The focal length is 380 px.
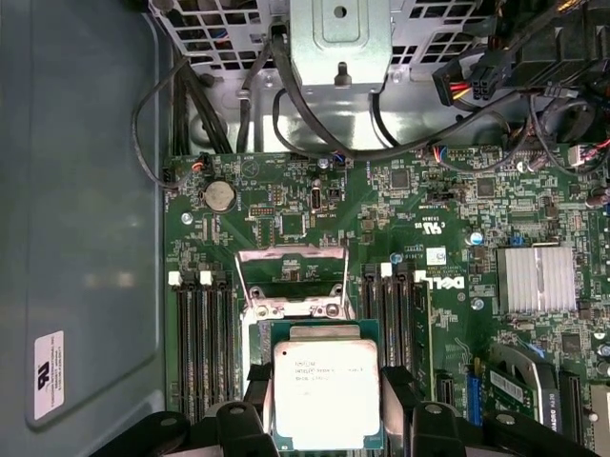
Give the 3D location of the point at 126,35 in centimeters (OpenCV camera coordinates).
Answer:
(-10.4, -11.5, 21.6)

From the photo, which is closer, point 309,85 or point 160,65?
point 309,85

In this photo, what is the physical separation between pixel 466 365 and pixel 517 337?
3.8 centimetres

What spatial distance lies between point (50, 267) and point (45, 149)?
46mm

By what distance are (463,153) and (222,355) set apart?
0.213 meters

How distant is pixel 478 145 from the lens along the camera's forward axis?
25.7 centimetres

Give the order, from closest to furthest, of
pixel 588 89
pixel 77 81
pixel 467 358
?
1. pixel 77 81
2. pixel 588 89
3. pixel 467 358

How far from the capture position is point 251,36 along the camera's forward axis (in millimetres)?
229

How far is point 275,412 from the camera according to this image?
142mm

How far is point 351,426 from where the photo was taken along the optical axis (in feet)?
0.461

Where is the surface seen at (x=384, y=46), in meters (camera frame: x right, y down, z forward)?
(0.038, -0.090, 0.179)

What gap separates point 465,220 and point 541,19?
121mm

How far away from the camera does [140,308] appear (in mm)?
226

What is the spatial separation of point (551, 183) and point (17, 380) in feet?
1.010

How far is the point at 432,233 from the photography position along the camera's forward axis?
25.4 cm

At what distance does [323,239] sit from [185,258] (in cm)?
9.5

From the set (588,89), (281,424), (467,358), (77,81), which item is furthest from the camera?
(467,358)

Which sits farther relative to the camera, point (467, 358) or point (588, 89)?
point (467, 358)

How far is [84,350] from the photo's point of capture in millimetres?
169

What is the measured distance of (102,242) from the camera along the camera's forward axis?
0.186 m

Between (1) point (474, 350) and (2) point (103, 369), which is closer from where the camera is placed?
(2) point (103, 369)

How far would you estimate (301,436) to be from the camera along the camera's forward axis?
142 mm

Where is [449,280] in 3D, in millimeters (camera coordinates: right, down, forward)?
(97, 31, 252)
